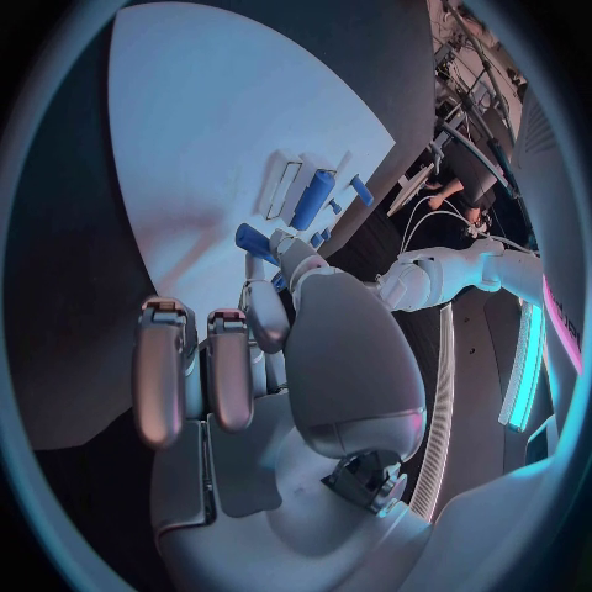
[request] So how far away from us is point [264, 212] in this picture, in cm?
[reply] Maybe 15.3 centimetres.
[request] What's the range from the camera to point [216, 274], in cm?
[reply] Roughly 18.3 centimetres.
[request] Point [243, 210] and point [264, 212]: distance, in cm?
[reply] Somewhere around 2.2 centimetres.
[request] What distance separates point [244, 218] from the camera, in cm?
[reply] That's 15.0 centimetres.
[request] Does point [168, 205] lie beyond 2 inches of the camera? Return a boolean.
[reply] true
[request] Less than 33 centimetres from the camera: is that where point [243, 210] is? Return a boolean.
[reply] true
